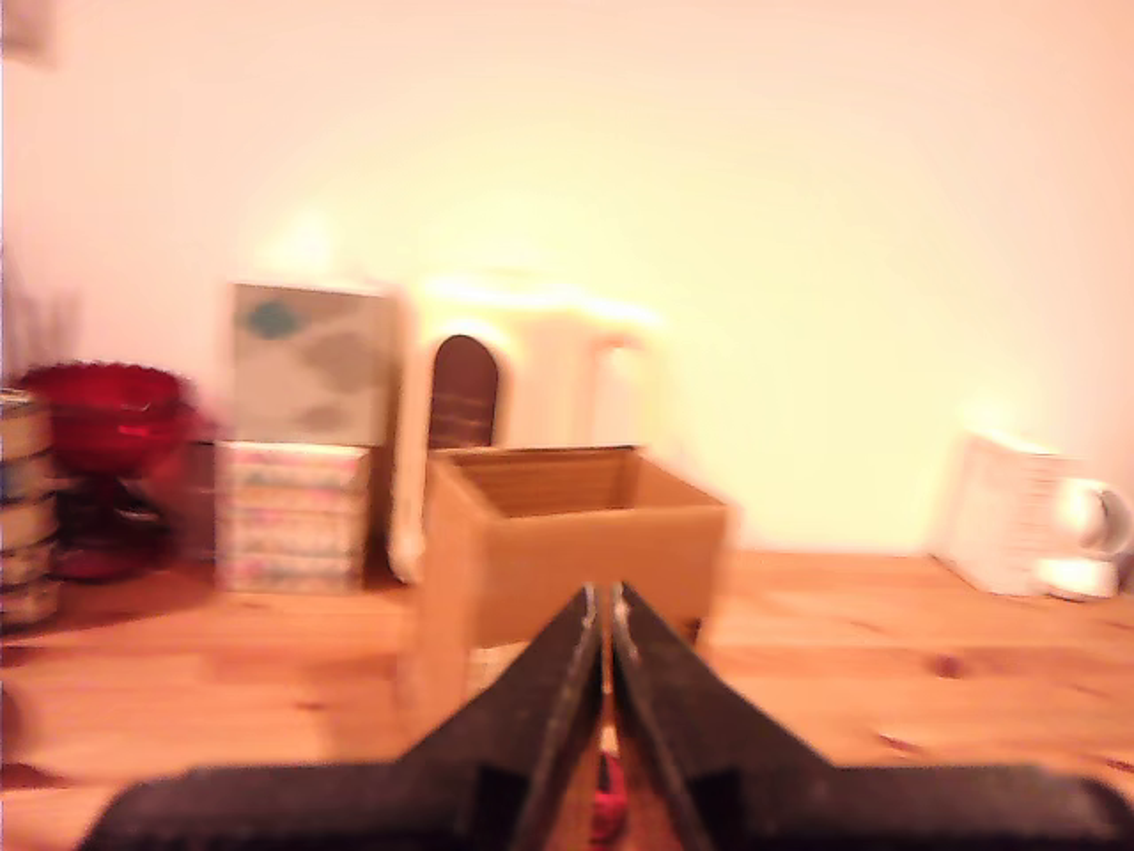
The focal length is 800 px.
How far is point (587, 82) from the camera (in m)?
0.672
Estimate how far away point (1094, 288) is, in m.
0.797
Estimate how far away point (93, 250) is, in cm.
66.2
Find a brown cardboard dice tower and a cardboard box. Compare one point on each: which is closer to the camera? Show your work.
Brown cardboard dice tower: pixel (525, 523), depth ≈ 41.0 cm
Cardboard box: pixel (312, 350), depth ≈ 61.4 cm
Comparison: 41.0 < 61.4
Answer: brown cardboard dice tower
